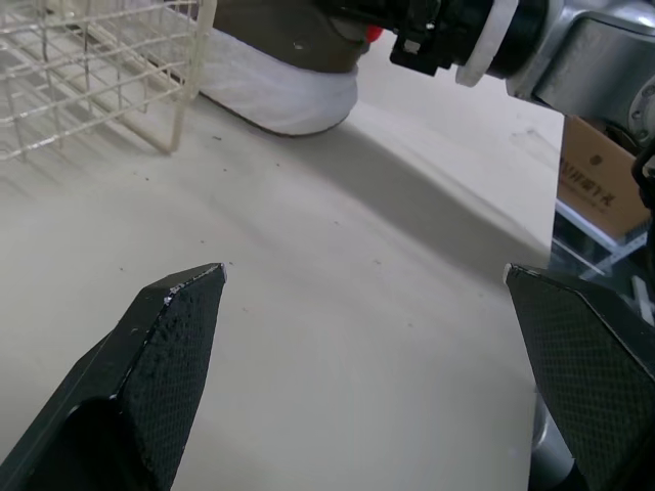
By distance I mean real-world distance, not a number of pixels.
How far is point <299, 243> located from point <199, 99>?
0.109 m
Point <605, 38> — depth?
0.190 m
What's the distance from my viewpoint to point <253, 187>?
0.210 m
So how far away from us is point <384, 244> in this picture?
0.222 m
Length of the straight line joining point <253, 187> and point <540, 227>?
0.214 m
